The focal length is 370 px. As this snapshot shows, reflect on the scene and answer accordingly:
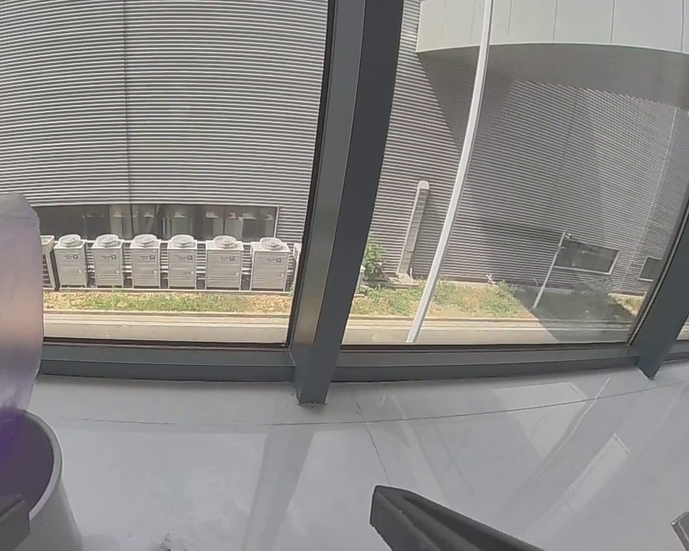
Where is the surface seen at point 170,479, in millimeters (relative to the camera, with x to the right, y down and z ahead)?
(-292, 372, 567)

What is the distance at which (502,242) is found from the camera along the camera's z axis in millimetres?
1027

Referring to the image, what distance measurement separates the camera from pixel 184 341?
86.1 centimetres

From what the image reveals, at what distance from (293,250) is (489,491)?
2.208 ft

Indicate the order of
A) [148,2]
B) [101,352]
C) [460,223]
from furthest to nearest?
[460,223]
[101,352]
[148,2]

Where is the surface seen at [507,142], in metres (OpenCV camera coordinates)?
(0.403, -0.313, 0.912)

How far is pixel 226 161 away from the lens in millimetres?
730

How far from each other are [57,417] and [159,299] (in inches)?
14.23

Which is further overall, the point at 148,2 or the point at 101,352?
the point at 101,352

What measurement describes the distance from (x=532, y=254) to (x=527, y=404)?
406mm

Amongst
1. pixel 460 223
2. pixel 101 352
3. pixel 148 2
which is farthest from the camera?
pixel 460 223

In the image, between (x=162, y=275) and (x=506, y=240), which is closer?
(x=162, y=275)

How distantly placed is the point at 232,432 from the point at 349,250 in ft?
1.422

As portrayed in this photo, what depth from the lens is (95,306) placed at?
0.756 meters

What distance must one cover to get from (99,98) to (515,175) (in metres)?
0.956

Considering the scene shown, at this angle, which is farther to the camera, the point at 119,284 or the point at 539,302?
the point at 539,302

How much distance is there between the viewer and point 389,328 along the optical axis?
103.3 cm

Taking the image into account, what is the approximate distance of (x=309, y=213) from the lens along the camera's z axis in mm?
816

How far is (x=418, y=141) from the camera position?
83.9cm

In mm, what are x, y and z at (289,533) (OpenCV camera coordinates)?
(-65, 430, 552)

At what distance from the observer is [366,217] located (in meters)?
0.688

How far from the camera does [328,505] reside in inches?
24.66

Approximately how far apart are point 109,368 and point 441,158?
2.963 ft
